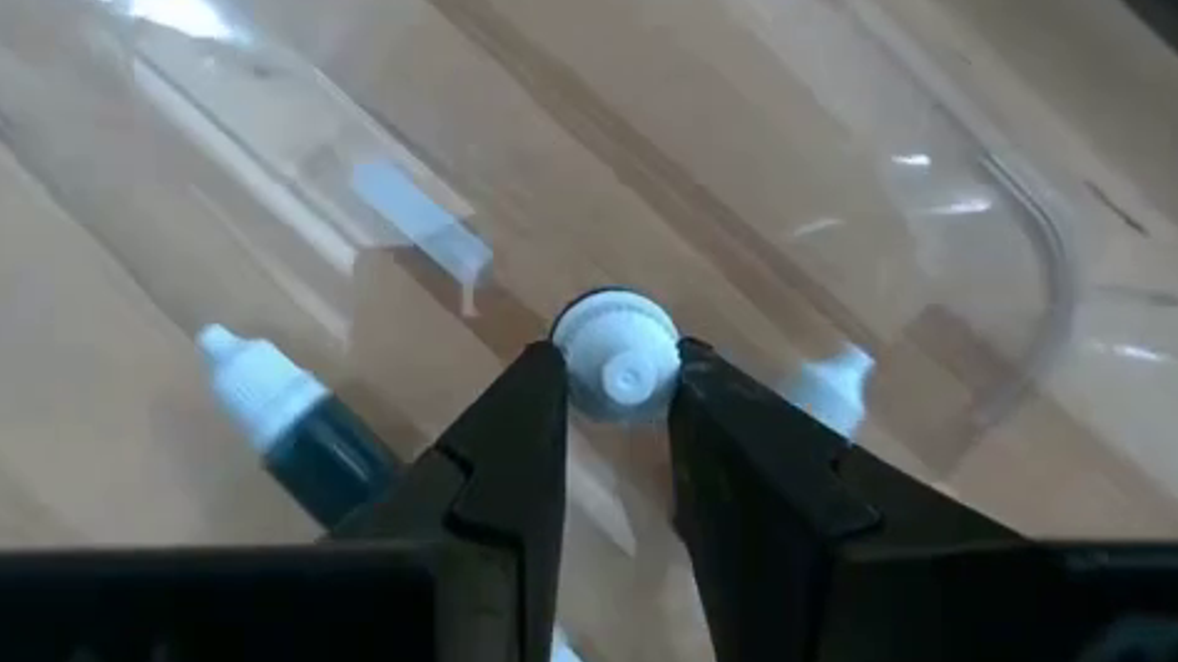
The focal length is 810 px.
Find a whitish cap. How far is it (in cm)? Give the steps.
Pixel: (290, 419)
Edge pixels: (223, 402), (277, 348)
Span in the image = √((277 - 223)² + (402 - 348)²) = 76 px
Actual span ≈ 1.4 cm
Distance from the camera = focal length · actual span / span in the image = 810 · 1.4 / 76 = 14.9 cm
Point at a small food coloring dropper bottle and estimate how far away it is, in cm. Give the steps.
Pixel: (611, 347)
Edge pixels: (616, 289), (616, 421)
Span in the image = 421 - 289 = 132 px
Actual span ≈ 1.7 cm
Distance from the camera = focal length · actual span / span in the image = 810 · 1.7 / 132 = 10.4 cm
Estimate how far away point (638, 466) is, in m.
0.165
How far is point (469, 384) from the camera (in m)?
0.166
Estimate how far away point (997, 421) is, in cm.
16.2
